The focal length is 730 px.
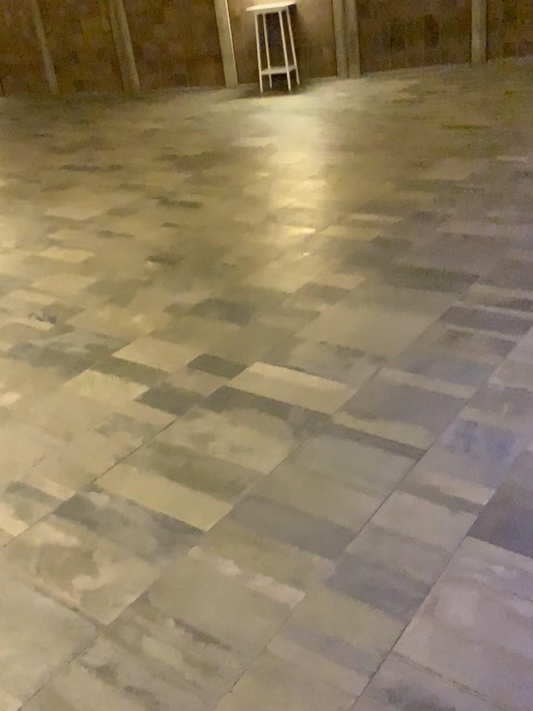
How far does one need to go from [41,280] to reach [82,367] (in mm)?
1432

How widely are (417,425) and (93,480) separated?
1280mm

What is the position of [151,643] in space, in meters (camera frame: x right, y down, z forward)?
(-0.33, 0.82, 2.10)

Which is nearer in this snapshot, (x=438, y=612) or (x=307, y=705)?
(x=307, y=705)

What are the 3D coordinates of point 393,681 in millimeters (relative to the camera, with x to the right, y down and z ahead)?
(327, 838, 1890)

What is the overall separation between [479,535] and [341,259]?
8.36 feet

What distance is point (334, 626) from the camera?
2.08 m

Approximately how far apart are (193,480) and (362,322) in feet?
4.67

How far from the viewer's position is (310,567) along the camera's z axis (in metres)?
2.29

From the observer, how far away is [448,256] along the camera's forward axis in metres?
4.40

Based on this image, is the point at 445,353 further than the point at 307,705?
Yes

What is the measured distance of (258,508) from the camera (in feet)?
8.43

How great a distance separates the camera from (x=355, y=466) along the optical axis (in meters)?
2.71

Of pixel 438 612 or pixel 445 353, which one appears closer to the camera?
pixel 438 612

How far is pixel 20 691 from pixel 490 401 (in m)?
1.98

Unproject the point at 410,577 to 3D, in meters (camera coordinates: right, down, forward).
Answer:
(0.43, 0.67, 2.20)

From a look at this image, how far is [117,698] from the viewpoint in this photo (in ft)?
6.40

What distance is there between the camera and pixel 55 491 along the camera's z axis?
9.20 feet

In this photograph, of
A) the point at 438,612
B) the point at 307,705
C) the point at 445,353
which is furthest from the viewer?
the point at 445,353

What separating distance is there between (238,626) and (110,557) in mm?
552

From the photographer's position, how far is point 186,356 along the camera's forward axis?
12.1 feet

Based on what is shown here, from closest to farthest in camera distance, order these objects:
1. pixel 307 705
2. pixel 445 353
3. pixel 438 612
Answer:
pixel 307 705 < pixel 438 612 < pixel 445 353

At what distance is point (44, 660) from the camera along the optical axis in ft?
6.86
